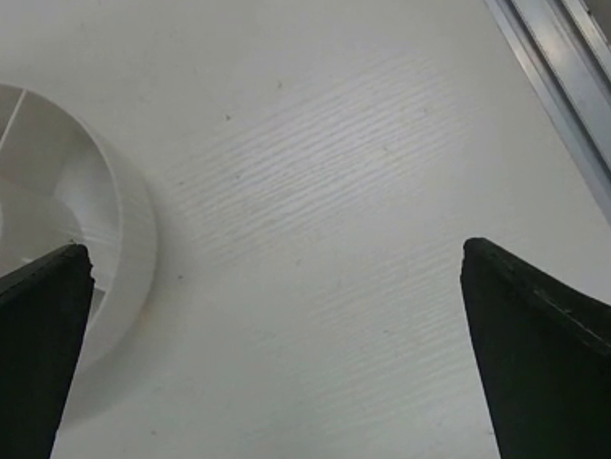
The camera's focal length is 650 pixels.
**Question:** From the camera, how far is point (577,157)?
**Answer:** That's 0.386 metres.

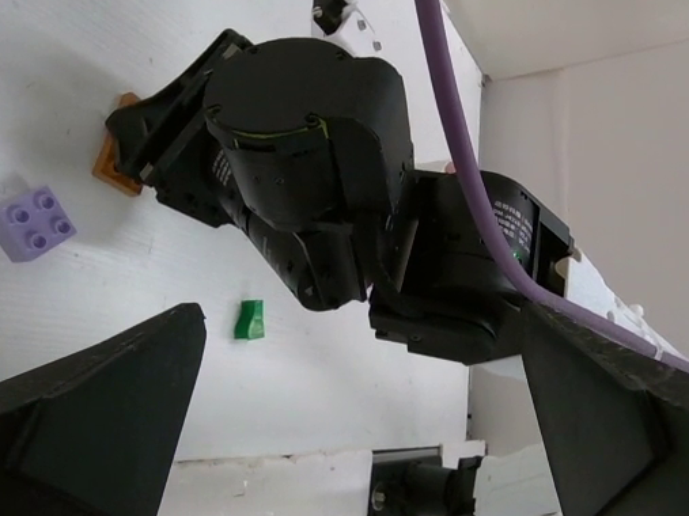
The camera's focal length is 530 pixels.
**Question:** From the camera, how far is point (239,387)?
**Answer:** That's 0.448 metres.

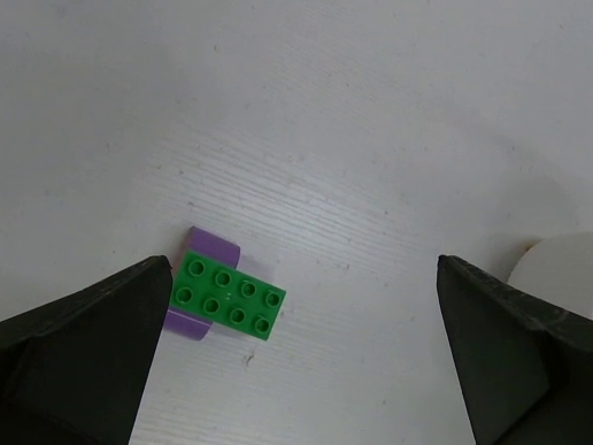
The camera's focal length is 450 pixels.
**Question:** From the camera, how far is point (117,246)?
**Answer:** That's 0.263 metres.

